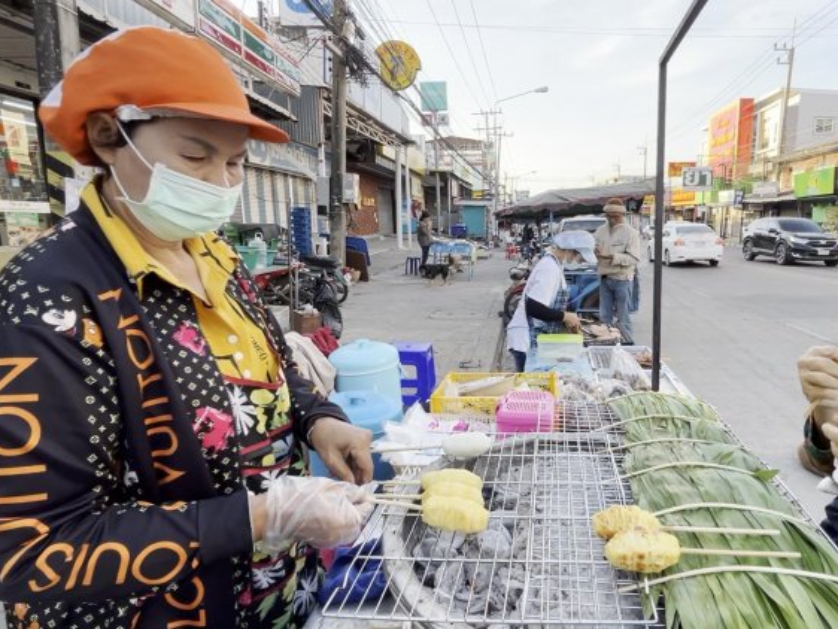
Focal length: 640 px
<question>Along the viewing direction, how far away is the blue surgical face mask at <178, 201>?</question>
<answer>66.8 cm</answer>
